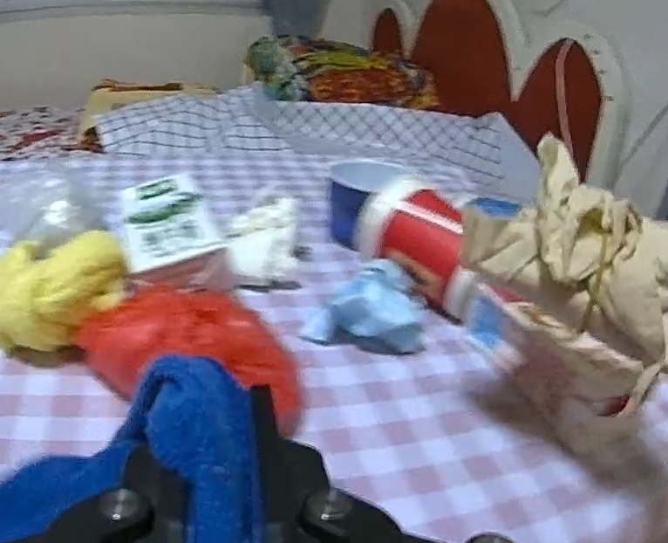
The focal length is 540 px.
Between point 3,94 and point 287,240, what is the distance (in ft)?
7.16

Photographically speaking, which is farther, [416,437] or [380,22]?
[380,22]

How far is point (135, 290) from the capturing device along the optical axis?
242 millimetres

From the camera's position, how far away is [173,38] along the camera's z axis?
2097 millimetres

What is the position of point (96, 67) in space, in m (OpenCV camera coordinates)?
(-0.990, -0.888, 2.008)

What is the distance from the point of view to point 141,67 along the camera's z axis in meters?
2.09

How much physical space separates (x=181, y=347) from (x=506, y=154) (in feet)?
4.59

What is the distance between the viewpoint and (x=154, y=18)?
203.0 cm

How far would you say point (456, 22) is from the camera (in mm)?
1644

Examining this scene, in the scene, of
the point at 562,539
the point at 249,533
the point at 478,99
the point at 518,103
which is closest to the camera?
the point at 249,533

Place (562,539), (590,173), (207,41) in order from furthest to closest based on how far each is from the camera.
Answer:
(207,41)
(590,173)
(562,539)

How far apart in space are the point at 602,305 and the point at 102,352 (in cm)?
20.2

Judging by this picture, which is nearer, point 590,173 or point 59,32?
point 590,173

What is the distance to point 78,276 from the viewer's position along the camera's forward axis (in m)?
0.22

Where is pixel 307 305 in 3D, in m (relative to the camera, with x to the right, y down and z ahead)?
(-0.015, 0.020, 0.313)

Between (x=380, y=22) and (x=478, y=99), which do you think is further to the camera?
(x=380, y=22)

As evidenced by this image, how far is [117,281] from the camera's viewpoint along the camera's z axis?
235mm

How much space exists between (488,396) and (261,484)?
0.644 feet

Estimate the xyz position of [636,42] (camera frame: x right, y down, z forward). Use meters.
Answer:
(0.757, -0.526, 1.049)

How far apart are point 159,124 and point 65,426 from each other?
1237 mm

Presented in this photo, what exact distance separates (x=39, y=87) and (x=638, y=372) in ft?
7.77

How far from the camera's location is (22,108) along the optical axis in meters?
1.93

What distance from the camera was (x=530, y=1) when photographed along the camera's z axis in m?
1.35
